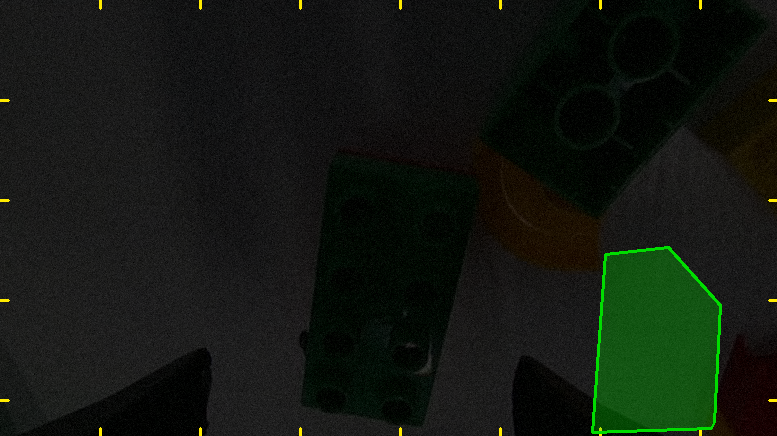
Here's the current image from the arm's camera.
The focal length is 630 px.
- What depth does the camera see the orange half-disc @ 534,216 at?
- 150mm
